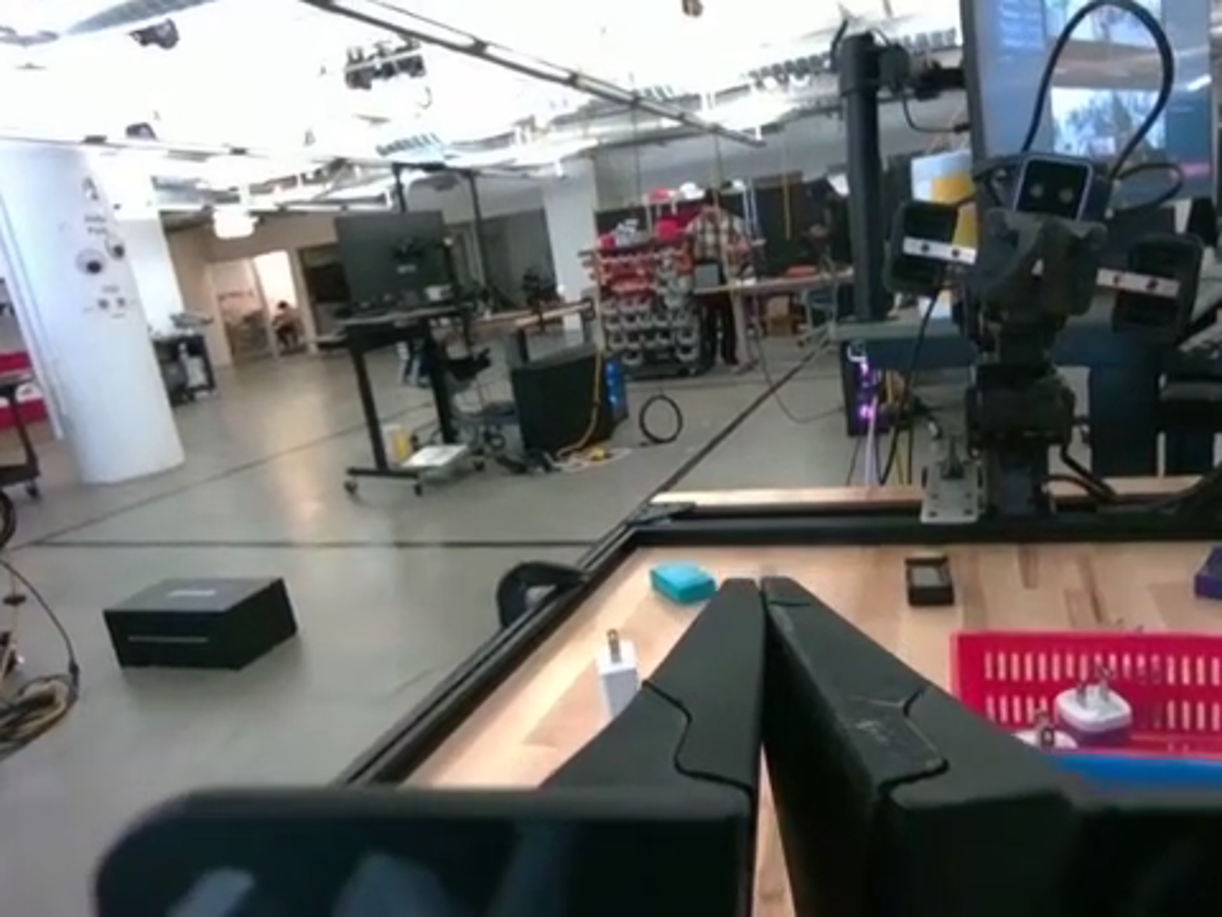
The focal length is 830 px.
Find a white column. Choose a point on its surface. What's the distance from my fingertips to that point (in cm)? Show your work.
Where the fingertips would meet: pixel (761, 610), depth ≈ 11.0 cm
White column: pixel (47, 202), depth ≈ 445.3 cm
Ahead = object depth - fingertip depth = 445.3 - 11.0 = 434.3 cm
Right of the fingertips ≈ -349.3 cm
Down from the fingertips ≈ -145.8 cm
Total distance = √(ahead² + right² + down²) = √(434.3² + (-349.3)² + (-145.8)²) = 576.1 cm
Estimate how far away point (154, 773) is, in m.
2.071
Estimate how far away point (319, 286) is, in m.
5.396
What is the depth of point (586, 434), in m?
4.342
